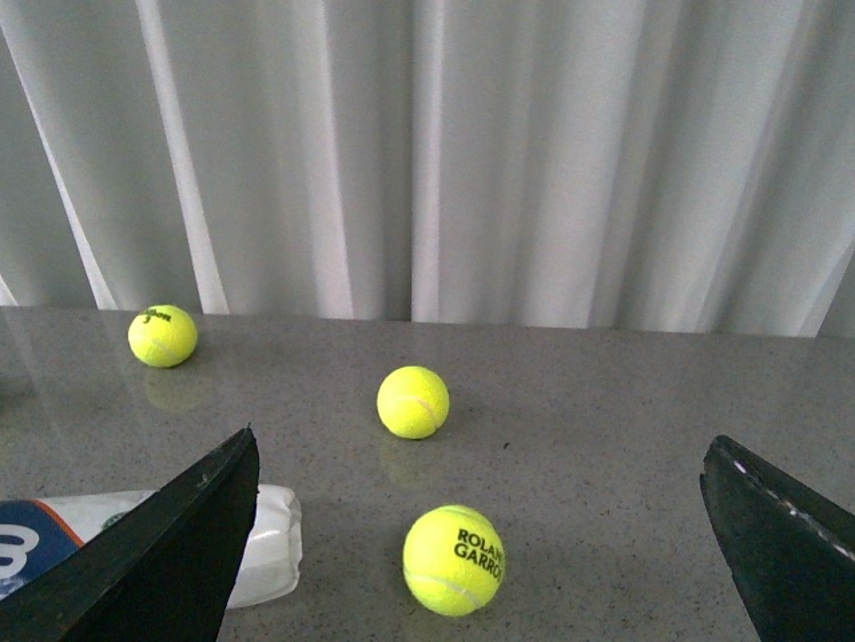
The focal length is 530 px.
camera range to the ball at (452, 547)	338mm.
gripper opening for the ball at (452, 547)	67mm.
